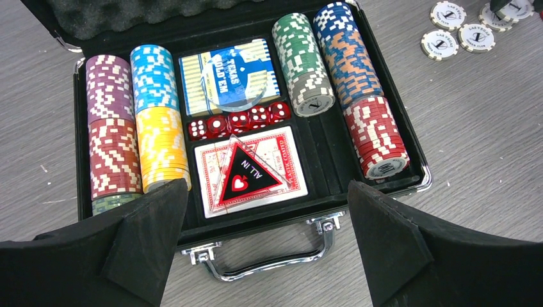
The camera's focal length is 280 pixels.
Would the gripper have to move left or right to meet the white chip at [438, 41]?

right

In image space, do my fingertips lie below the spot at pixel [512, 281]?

no

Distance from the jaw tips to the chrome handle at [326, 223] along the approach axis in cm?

2.0 cm

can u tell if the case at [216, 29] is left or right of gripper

left

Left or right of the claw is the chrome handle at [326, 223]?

right

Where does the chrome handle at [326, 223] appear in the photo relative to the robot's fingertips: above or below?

below

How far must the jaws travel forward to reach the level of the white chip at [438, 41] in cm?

20.9 cm

